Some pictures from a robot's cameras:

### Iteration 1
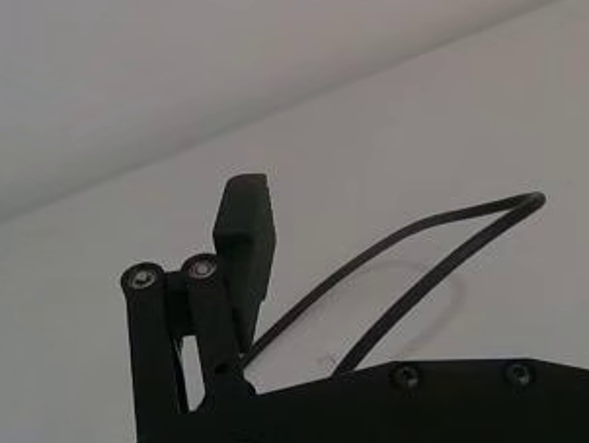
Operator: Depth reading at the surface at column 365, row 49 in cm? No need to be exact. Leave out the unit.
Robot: 57

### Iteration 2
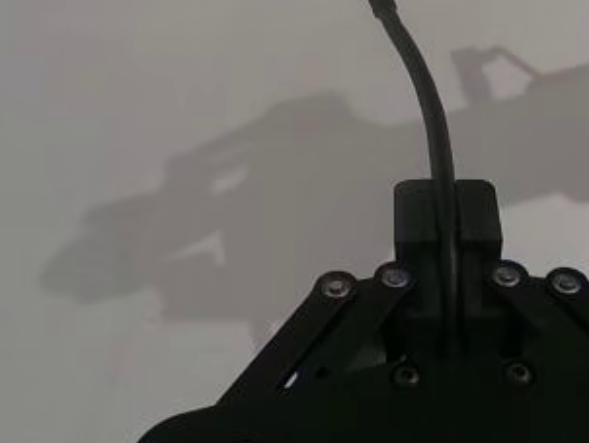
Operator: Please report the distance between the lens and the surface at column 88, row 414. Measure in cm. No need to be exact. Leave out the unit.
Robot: 30
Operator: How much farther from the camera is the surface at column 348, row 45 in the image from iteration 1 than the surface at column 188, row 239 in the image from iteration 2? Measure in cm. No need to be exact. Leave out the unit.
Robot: 24
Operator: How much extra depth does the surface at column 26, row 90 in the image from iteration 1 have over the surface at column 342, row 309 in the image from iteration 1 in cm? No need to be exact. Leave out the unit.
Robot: 13
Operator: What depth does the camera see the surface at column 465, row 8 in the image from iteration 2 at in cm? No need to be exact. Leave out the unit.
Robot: 37
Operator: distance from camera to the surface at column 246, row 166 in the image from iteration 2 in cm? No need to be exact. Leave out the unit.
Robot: 34
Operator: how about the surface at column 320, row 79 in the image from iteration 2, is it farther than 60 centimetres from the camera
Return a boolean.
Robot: False
